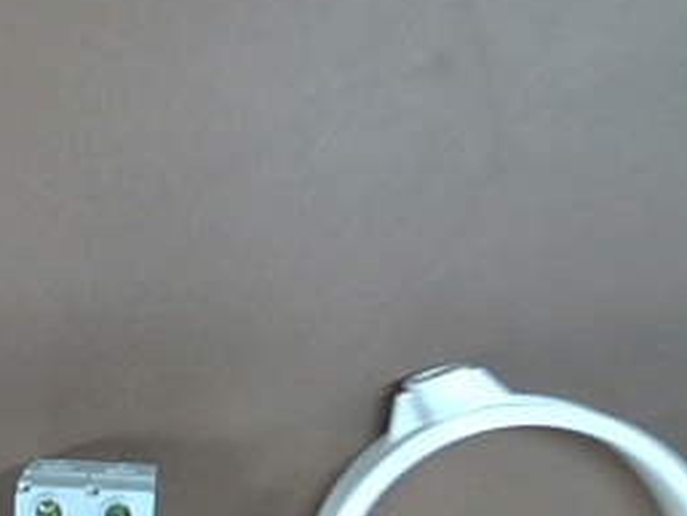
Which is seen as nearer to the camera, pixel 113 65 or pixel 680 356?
pixel 113 65

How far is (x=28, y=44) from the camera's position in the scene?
0.941 feet

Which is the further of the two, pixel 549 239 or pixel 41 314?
pixel 549 239

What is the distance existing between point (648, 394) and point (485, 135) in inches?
3.55

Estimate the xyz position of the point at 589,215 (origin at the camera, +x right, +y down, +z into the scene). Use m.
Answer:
(0.069, -0.012, 0.314)

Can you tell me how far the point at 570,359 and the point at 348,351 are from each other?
2.56 inches

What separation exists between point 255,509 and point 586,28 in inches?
6.57

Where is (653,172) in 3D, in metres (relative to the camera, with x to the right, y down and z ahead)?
(0.087, -0.024, 0.317)

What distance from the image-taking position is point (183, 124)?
29.5cm

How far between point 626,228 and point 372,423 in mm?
92

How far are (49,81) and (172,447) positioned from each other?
0.111 metres

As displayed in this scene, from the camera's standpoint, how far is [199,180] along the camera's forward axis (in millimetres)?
296

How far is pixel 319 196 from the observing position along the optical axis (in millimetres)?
301

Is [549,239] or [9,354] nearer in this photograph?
[9,354]

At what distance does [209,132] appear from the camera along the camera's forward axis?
0.971ft

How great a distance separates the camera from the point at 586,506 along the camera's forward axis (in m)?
0.317

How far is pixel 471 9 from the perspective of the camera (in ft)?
1.006

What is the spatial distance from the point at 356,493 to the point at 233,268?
72 millimetres

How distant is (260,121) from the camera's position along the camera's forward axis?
0.978 feet

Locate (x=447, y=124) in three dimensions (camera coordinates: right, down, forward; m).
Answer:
(0.028, -0.037, 0.307)

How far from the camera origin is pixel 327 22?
0.300m
